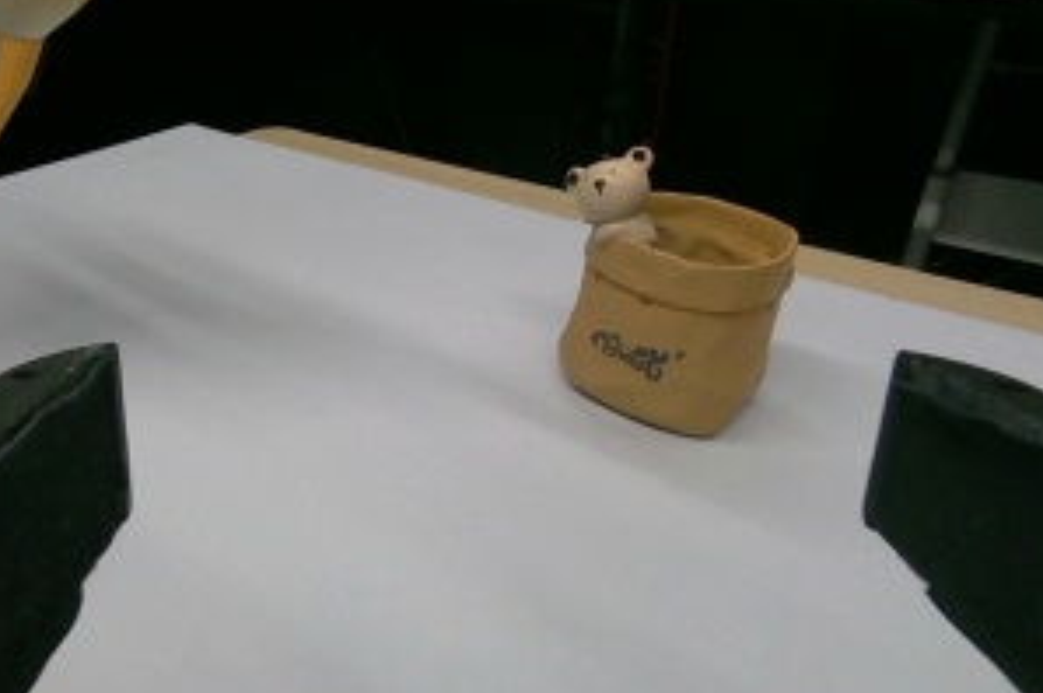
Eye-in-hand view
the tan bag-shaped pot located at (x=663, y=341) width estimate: 7.3 cm.
